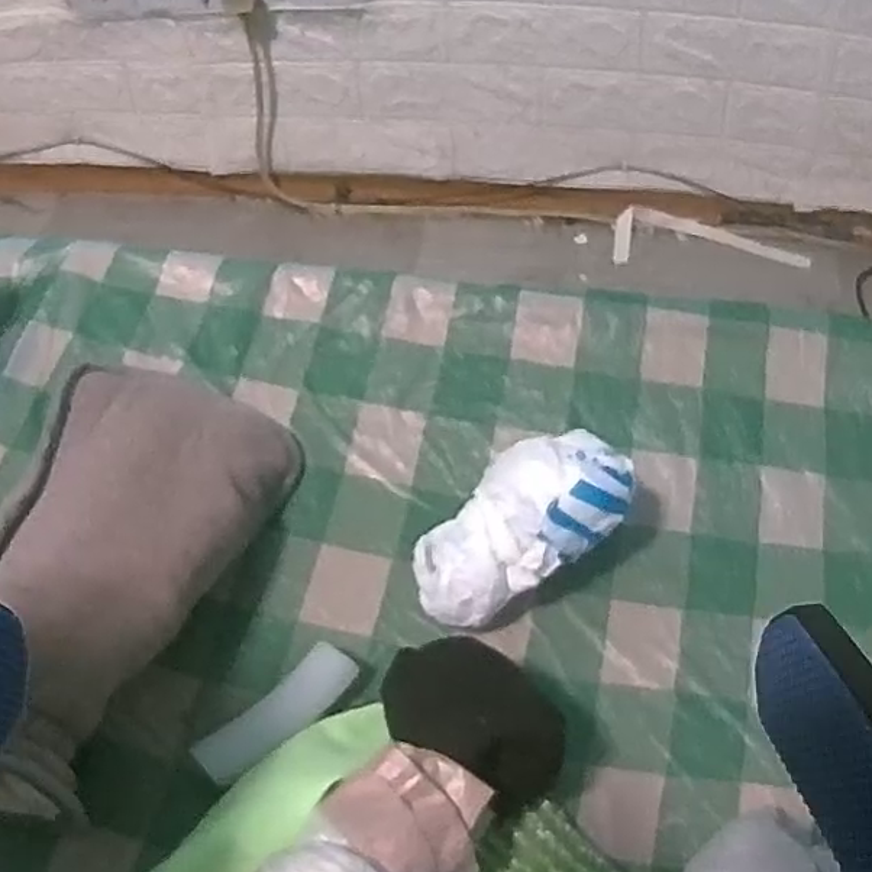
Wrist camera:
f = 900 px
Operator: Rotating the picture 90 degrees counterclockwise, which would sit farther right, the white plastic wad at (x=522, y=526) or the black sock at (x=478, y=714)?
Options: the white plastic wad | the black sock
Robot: the black sock
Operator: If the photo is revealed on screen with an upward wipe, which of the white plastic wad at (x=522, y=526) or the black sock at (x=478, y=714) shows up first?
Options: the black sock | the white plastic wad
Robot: the black sock
